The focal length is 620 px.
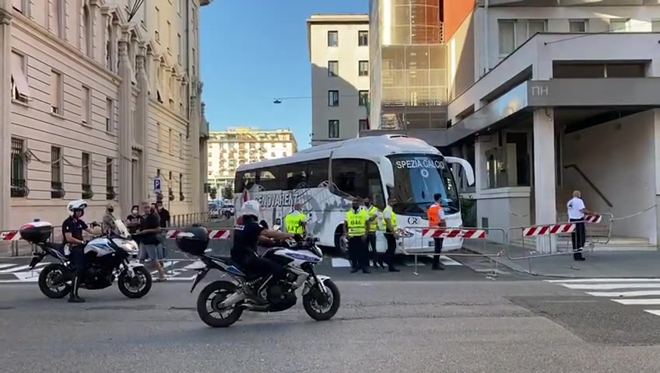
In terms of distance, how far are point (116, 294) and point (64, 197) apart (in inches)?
672

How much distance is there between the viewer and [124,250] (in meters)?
10.6

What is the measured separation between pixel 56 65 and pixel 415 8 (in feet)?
66.8

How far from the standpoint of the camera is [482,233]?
51.3 feet

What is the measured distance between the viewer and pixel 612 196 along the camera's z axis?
21953 millimetres

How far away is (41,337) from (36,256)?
4072mm

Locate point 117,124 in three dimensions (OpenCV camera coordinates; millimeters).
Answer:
(-11602, -3385, 34000)

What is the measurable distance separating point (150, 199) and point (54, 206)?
13.1 meters

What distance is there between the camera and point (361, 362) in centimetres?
644

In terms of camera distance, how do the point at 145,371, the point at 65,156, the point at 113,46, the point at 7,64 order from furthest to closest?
1. the point at 113,46
2. the point at 65,156
3. the point at 7,64
4. the point at 145,371

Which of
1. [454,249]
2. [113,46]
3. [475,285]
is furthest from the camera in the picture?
[113,46]

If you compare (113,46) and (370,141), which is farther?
(113,46)

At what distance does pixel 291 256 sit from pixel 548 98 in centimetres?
1352

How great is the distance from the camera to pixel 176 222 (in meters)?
43.1

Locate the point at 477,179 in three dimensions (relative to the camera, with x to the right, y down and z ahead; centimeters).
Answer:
(641, -32, 2702)

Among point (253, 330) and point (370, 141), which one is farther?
point (370, 141)

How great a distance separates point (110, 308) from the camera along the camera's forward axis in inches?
387

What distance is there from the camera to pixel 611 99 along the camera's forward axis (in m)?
18.9

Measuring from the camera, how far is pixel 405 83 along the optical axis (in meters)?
35.9

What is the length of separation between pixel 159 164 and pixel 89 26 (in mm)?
13282

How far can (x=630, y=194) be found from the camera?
20.7m

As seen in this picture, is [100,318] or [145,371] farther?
[100,318]

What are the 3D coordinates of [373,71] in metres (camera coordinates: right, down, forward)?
(3.15, -8.22, 44.50)
